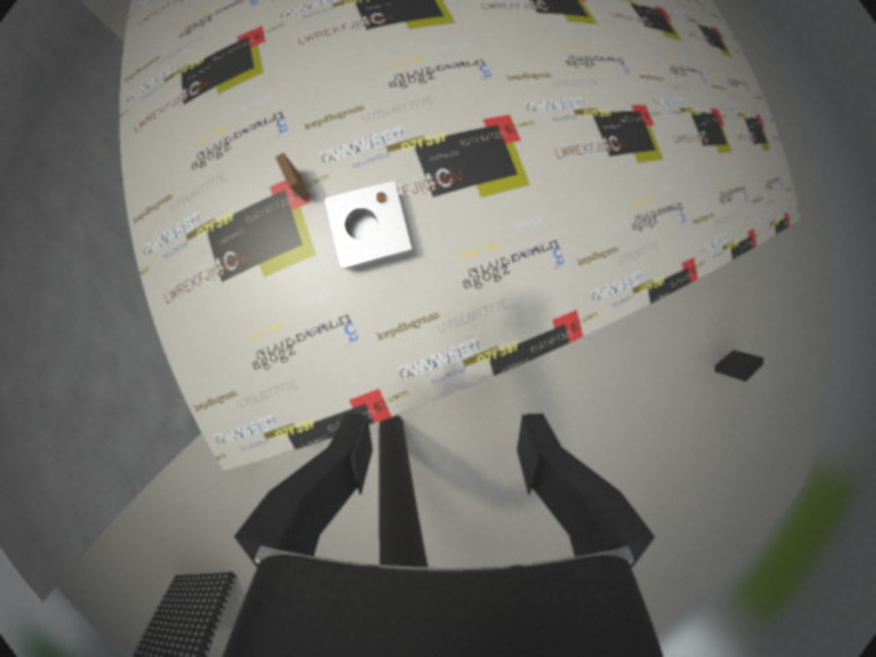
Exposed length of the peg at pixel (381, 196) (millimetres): 6
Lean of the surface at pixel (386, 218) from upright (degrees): 90
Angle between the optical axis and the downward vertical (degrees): 12
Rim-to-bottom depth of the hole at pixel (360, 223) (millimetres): 39
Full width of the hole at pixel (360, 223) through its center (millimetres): 31
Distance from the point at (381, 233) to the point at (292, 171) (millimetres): 98
